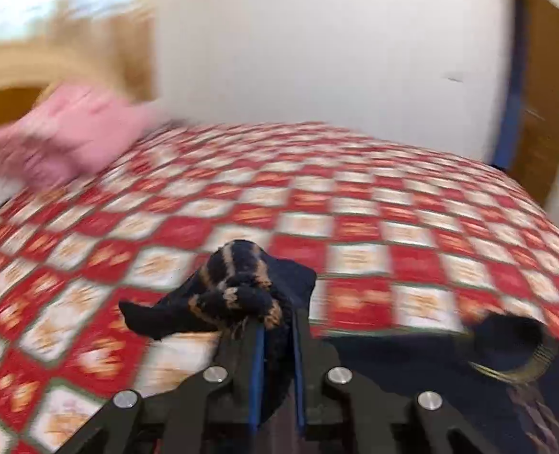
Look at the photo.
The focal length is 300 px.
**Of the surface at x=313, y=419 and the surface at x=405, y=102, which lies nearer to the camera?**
the surface at x=313, y=419

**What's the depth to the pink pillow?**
66.1 centimetres

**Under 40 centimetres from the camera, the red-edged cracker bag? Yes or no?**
The camera can't see the red-edged cracker bag from here.

